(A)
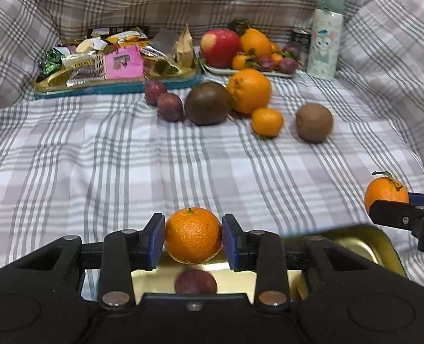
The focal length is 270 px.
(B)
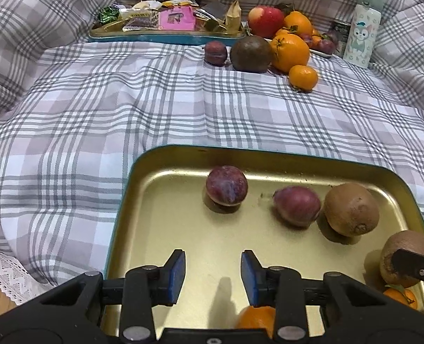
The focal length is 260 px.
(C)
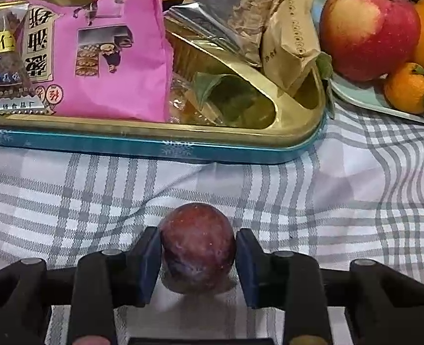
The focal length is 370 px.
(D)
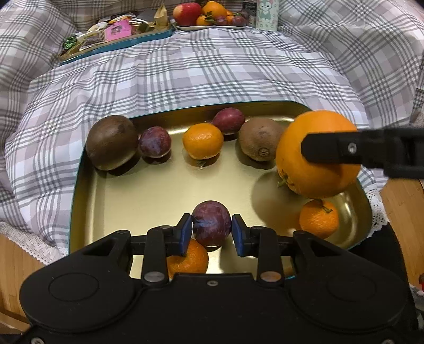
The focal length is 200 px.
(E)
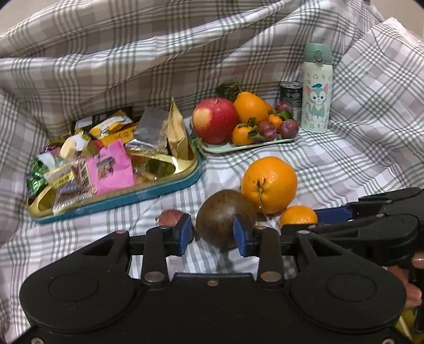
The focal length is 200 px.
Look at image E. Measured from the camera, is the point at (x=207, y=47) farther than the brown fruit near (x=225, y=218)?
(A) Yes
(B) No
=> A
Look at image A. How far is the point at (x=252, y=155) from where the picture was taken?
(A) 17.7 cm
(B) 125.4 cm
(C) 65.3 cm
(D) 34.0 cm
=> D
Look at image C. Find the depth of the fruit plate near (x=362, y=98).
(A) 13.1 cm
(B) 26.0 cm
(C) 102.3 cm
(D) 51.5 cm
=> B
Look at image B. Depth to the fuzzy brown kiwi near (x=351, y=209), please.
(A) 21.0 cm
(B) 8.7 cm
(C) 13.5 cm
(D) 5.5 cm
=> A
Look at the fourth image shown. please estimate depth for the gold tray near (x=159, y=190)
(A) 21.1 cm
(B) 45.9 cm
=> A
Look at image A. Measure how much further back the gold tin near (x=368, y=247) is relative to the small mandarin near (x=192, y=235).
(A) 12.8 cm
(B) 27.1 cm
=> A
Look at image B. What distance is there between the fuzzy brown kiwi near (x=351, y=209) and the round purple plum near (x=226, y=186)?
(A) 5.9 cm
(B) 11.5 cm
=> B
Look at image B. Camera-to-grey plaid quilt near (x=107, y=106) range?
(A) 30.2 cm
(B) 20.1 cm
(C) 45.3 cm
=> A
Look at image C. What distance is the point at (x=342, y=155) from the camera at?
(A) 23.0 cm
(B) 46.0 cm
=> A
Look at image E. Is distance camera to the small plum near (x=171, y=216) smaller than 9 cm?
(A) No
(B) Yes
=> A
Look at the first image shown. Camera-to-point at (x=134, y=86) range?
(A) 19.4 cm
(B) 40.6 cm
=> B
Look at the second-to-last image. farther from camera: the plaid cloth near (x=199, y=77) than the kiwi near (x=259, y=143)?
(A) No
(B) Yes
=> B
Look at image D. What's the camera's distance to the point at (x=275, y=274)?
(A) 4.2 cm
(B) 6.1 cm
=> B
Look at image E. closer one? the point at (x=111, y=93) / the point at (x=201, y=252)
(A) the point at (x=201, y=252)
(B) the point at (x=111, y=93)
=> A
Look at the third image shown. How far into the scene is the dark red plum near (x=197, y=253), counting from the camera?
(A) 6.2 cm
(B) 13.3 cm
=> B
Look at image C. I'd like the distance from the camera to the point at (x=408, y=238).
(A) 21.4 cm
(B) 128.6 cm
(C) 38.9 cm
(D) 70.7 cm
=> A
